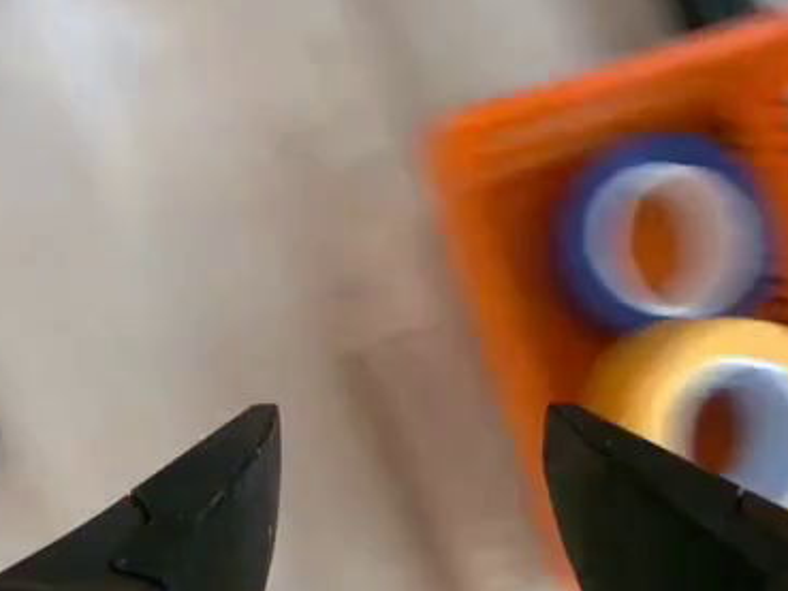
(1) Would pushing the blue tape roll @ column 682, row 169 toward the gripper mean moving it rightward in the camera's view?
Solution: no
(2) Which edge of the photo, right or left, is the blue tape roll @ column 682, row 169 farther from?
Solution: left
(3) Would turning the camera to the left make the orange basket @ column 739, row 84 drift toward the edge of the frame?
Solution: yes
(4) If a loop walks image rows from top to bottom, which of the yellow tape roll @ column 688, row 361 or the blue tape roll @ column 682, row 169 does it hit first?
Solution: the blue tape roll
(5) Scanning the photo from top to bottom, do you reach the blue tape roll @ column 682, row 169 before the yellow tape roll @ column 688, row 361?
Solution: yes
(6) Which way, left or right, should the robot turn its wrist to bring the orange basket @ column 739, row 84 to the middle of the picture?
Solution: right
